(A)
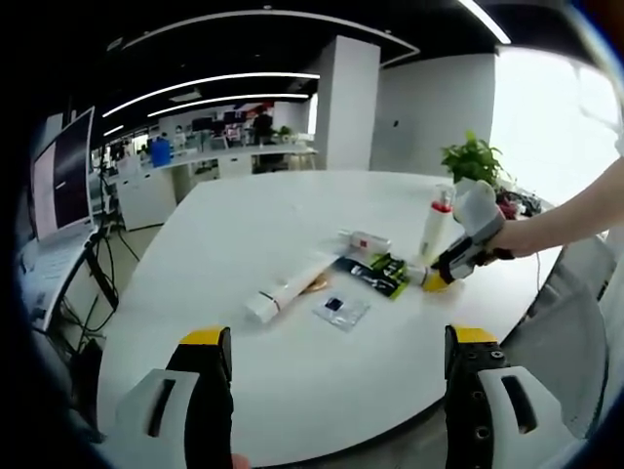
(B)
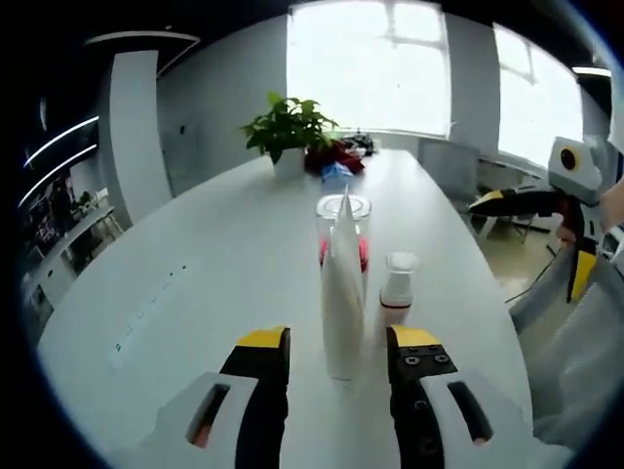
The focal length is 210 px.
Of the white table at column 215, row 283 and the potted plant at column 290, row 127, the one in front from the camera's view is the white table.
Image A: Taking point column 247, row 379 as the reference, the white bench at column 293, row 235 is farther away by 30 cm.
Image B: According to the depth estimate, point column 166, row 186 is 192 cm from the camera.
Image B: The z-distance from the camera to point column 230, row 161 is 220 cm.
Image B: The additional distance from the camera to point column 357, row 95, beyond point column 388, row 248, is 132 cm.
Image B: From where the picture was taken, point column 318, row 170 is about 90 cm away.
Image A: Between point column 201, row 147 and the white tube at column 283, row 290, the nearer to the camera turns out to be the white tube at column 283, row 290.
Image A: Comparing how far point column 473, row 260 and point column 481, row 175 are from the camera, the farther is point column 481, row 175.
